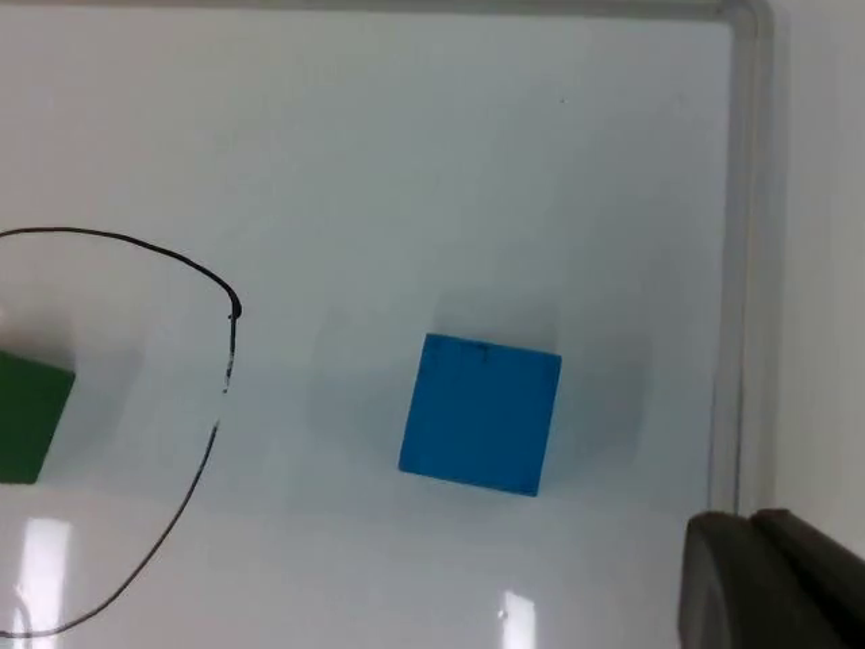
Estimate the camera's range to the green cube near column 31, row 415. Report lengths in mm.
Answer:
342
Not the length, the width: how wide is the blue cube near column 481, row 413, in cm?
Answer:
4.9
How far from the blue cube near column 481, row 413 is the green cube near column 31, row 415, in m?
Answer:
0.190
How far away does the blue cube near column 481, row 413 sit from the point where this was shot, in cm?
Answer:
28.4
